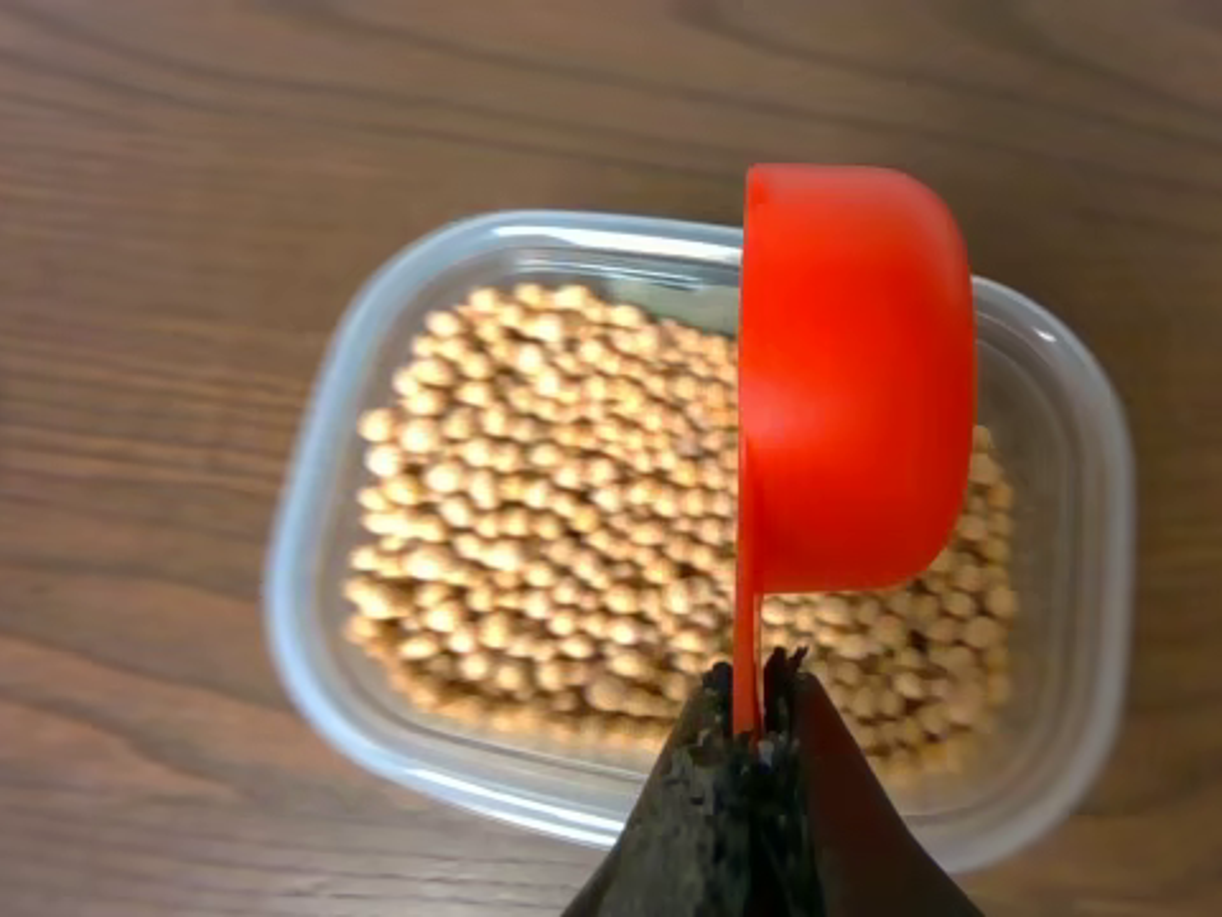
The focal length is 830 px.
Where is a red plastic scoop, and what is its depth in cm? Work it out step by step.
Position in the image: (854, 296)
Edges: (742, 448), (969, 452)
Apparent span = sqrt((969 - 742)^2 + (452 - 448)^2) = 227 px
Physical span ≈ 2.8 cm
Depth = focal length * physical span / apparent span = 830 * 2.8 / 227 = 10.2 cm
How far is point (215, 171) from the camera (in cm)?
25.6
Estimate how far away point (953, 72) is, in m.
0.27
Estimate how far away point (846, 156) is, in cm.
25.8
